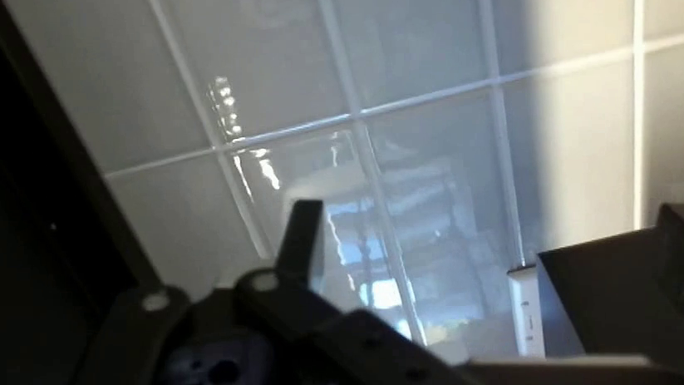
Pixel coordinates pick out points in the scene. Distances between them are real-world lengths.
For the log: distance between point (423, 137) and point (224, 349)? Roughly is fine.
~36 cm
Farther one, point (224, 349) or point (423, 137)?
point (423, 137)
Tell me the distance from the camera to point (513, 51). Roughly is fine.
~42 cm
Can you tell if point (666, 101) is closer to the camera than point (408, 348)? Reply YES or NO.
NO
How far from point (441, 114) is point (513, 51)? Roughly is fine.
~7 cm
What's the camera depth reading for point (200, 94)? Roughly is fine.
~43 cm
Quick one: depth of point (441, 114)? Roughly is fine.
~45 cm
